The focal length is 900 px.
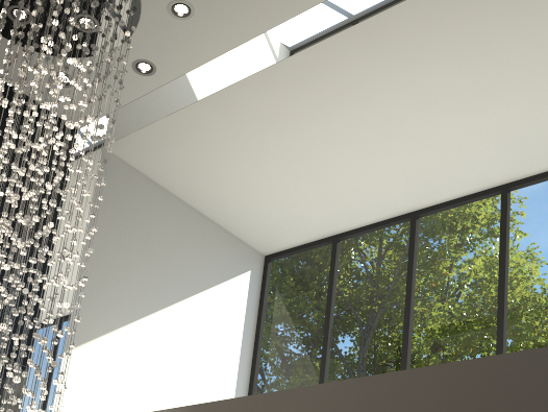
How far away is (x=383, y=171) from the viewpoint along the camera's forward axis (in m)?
8.14

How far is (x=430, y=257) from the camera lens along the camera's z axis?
8285 mm

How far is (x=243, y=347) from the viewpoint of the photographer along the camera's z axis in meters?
8.98

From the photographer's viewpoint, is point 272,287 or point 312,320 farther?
point 272,287

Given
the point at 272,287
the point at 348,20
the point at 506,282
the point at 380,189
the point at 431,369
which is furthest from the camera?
the point at 272,287

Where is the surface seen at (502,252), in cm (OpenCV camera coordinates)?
(189, 42, 780)

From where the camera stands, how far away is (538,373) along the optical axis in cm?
449

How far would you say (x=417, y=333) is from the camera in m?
7.97

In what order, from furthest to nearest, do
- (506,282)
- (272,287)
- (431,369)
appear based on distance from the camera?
(272,287), (506,282), (431,369)

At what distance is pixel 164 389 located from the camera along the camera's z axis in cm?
795

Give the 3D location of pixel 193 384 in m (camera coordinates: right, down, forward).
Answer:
(-0.74, 1.65, 8.27)

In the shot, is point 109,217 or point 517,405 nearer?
point 517,405

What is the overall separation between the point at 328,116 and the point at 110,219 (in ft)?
6.81

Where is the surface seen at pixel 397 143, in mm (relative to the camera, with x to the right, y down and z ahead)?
(996, -477, 7781)

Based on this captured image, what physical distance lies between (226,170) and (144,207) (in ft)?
2.71

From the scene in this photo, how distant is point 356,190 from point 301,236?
102 cm

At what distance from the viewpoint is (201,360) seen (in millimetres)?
8452

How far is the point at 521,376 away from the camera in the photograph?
454 centimetres

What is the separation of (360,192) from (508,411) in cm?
414

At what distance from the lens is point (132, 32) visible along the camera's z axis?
22.6 ft

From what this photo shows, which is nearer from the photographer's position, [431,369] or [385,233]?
[431,369]

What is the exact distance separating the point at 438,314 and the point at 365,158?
1475 mm

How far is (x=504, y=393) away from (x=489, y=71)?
10.1ft
